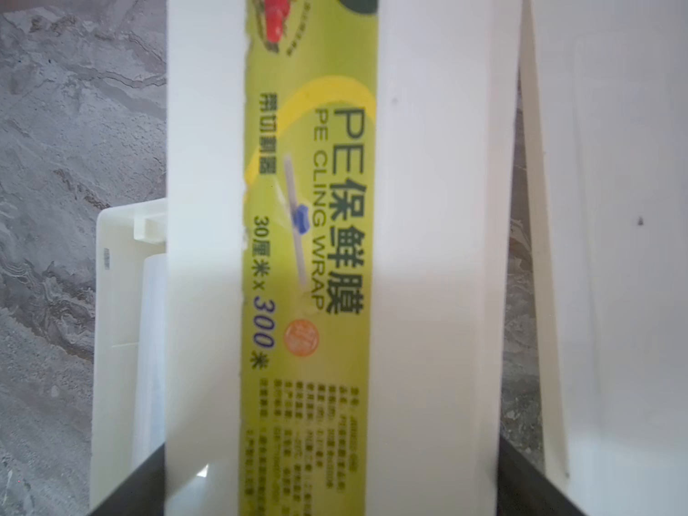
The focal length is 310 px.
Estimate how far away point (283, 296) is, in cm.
6.8
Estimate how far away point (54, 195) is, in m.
0.31
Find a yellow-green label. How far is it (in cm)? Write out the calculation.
Pixel: (312, 59)
Edges: (243, 271), (371, 274)
Span in pixels = √((371 - 243)² + (274 - 271)²) = 128 px
Actual span ≈ 2.8 cm
Depth = focal length × actual span / span in pixels = 310 × 2.8 / 128 = 6.8 cm
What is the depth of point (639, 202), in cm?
11.0
